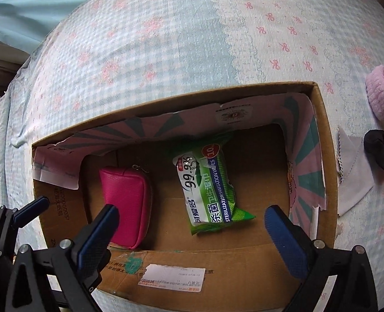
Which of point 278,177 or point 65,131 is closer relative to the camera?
point 65,131

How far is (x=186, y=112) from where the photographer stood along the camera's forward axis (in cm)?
11.8

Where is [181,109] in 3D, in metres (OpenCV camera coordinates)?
(-0.007, -0.032, 0.115)

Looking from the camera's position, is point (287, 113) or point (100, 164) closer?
point (287, 113)

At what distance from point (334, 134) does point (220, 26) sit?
0.213 meters

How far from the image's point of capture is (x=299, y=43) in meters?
0.165

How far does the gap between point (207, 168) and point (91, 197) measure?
20.2cm

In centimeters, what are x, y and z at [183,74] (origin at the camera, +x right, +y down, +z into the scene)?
(-1.2, -10.7, 21.0)

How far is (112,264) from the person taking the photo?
6.51 inches

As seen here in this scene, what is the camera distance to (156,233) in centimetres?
20.9

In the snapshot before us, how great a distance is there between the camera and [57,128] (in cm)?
27.9

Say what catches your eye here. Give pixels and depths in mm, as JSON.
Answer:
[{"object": "open cardboard box", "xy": [218, 297], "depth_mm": 107}]

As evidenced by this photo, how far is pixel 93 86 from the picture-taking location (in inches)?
10.00

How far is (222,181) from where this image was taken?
6.03 inches

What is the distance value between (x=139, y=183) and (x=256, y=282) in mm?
157

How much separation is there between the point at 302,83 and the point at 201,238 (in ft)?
0.634

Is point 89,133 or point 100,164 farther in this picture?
point 100,164

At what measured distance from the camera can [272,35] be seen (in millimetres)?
176
